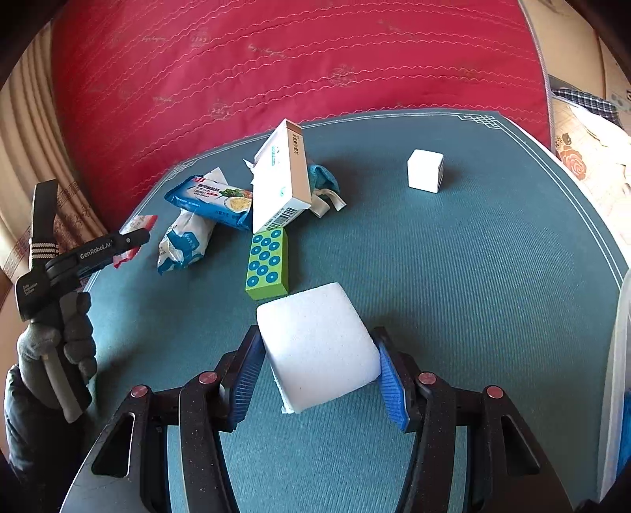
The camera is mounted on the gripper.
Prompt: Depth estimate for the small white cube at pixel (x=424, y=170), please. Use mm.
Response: 196

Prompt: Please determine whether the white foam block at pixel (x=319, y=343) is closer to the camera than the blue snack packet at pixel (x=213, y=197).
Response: Yes

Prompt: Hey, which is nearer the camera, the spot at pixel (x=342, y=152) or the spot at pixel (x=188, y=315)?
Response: spot at pixel (x=188, y=315)

